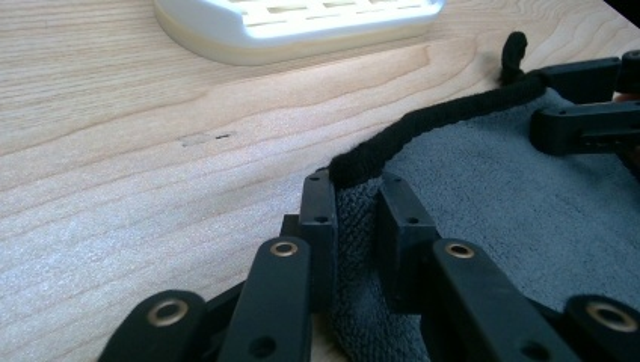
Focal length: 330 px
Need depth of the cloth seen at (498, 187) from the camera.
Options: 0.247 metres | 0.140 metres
0.140 metres
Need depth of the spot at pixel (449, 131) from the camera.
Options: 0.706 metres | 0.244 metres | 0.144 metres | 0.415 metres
0.144 metres
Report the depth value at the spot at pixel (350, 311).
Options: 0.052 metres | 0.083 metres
0.083 metres
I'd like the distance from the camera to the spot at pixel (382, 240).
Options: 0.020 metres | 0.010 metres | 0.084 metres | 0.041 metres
0.084 metres
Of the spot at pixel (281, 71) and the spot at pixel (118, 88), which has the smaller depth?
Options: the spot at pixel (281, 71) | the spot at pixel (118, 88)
the spot at pixel (118, 88)
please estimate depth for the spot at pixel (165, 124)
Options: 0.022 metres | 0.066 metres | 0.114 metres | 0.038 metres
0.114 metres
